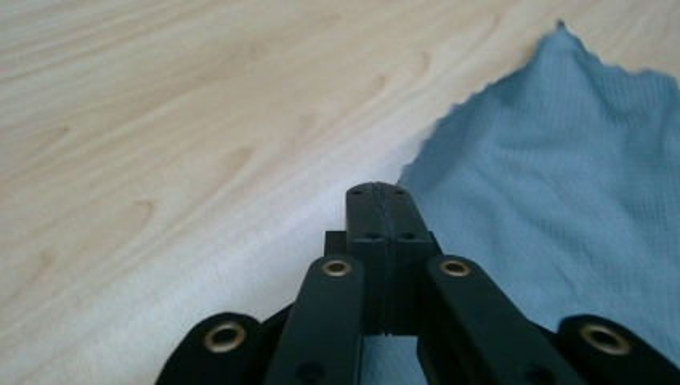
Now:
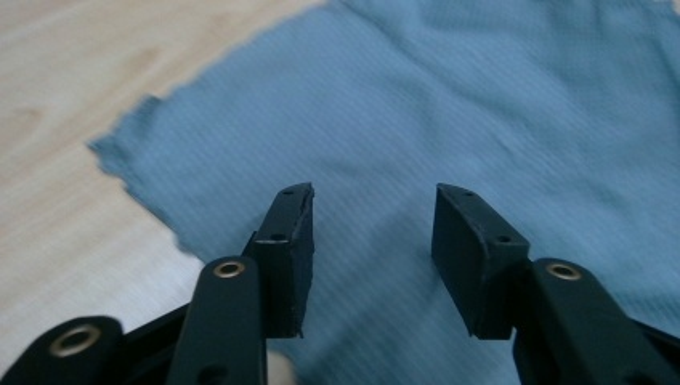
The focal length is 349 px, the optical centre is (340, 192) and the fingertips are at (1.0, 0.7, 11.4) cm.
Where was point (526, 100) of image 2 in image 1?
[590, 230]
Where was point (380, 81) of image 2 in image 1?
[455, 199]
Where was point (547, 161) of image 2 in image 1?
[607, 297]
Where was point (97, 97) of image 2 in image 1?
[201, 192]
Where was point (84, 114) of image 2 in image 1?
[190, 209]
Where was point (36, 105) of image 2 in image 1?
[151, 197]
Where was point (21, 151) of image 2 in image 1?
[141, 243]
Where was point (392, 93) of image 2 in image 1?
[464, 213]
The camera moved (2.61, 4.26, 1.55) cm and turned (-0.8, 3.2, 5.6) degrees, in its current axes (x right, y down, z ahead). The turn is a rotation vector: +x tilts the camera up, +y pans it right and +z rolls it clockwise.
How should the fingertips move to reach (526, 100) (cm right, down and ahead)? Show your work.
Same point in image 1: (590, 230)
Lens distortion: small
Corrected for the turn = (590, 230) rotated by (0.8, -3.2, -5.6) degrees = (564, 201)
Disparity in y = 201 - 100 = 101 px
Pixels from centre = 201 - 192 = 9 px
Depth = (focal length * move down - pixels from centre * move ahead) / disparity = (349 * 4.26 - 9 * 1.55) / 101 = (1486.74 - 13.95) / 101 = 1472.79 / 101 = 14.6 cm
Right of the camera = (x - centre x) * depth / focal length = (526 - 340) * 14.6 / 349 = 7.8 cm
Down from the camera = (y - centre y) * depth / focal length = (100 - 192) * 14.6 / 349 = -3.8 cm
Offset = (right, down, depth) - fingertips = (7.8, -3.8, 14.6) - (1.0, 0.7, 11.4) = (6.8, -4.5, 3.2) cm
Would closing now pinch that exact spot? no
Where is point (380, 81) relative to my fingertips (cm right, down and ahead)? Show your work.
Same point in image 1: (455, 199)
Lens distortion: small
Corrected for the turn = (455, 199) rotated by (0.8, -3.2, -5.6) degrees = (434, 184)
Disparity in y = 184 - 81 = 103 px
Pixels from centre = 184 - 192 = -8 px
Depth = (focal length * move down - pixels from centre * move ahead) / disparity = (349 * 4.26 - (-8) * 1.55) / 103 = (1486.74 - (-12.4)) / 103 = 1499.14 / 103 = 14.6 cm
Right of the camera = (x - centre x) * depth / focal length = (380 - 340) * 14.6 / 349 = 1.7 cm
Down from the camera = (y - centre y) * depth / focal length = (81 - 192) * 14.6 / 349 = -4.6 cm
Offset = (right, down, depth) - fingertips = (1.7, -4.6, 14.6) - (1.0, 0.7, 11.4) = (0.7, -5.3, 3.2) cm
Would closing now pinch that exact spot? no
